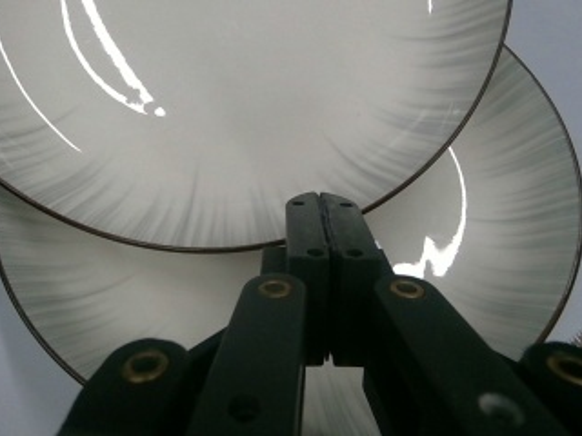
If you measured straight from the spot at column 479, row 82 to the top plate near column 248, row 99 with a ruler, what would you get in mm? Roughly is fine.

The top plate near column 248, row 99 lies at a distance from the spot at column 479, row 82 of about 87 mm.

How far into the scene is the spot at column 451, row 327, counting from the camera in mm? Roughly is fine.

From the lens, the spot at column 451, row 327 is about 61 mm away.

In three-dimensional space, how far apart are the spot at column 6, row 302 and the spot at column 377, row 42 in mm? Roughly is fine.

The distance from the spot at column 6, row 302 to the spot at column 377, row 42 is 162 mm.

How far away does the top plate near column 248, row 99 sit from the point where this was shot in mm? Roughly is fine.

The depth of the top plate near column 248, row 99 is 163 mm.

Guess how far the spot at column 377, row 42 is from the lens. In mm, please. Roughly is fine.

The camera is separated from the spot at column 377, row 42 by 159 mm.

